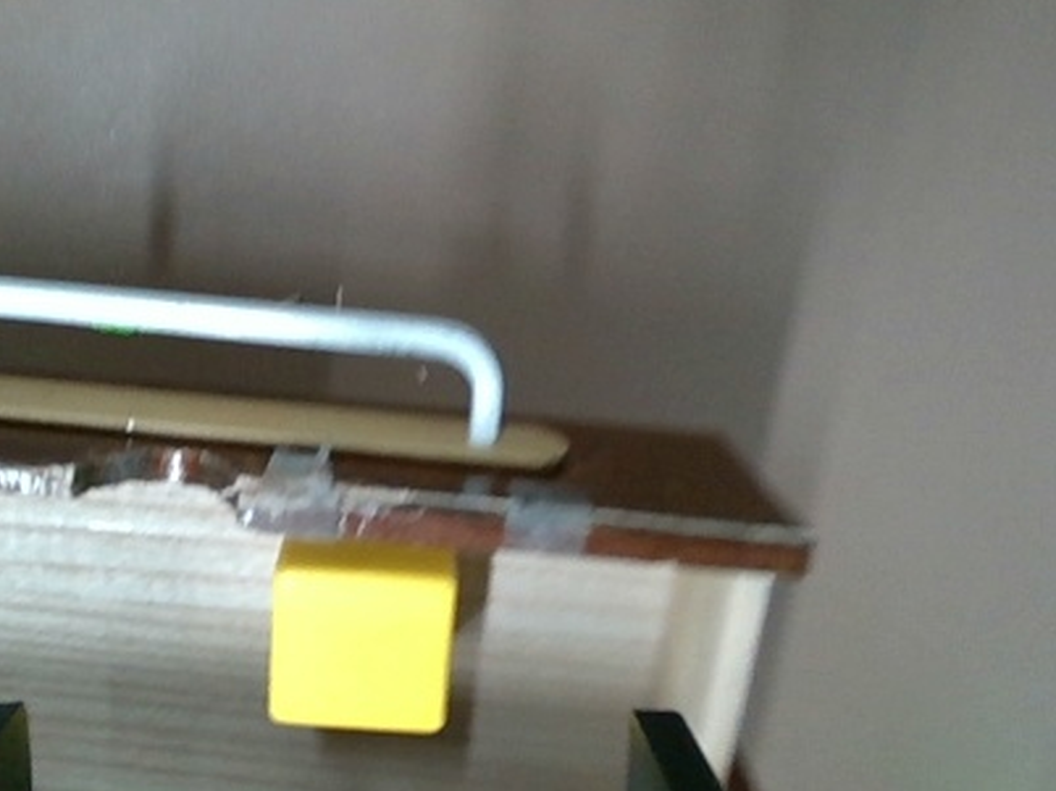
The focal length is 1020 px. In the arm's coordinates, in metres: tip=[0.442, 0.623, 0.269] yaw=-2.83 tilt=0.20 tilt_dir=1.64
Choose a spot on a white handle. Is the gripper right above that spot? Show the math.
White handle: at (303, 327)
Where the gripper would land: (375, 496)
Offset right in the picture ≈ -0.021 m
Offset up in the picture ≈ 0.033 m
Picture right, in the arm's axes = (cos(yaw), sin(yaw)) = (cos(-2.83), sin(-2.83)) = (-0.952, -0.307)
Picture up, in the arm's axes = (-sin(yaw), cos(yaw)) = (0.307, -0.952)
Move = offset right × picture right + offset up × picture up = -0.021 × (-0.952, -0.307) + 0.033 × (0.307, -0.952) = (0.030, -0.025) m
Goal = tip + move = (0.442, 0.623) + (0.030, -0.025) = (0.472, 0.598) m
Length of the move = √(0.030² + (-0.025)²) = 0.039 m
Lined up (within 0.02 m)? 0.039 ≥ 0.02, so no
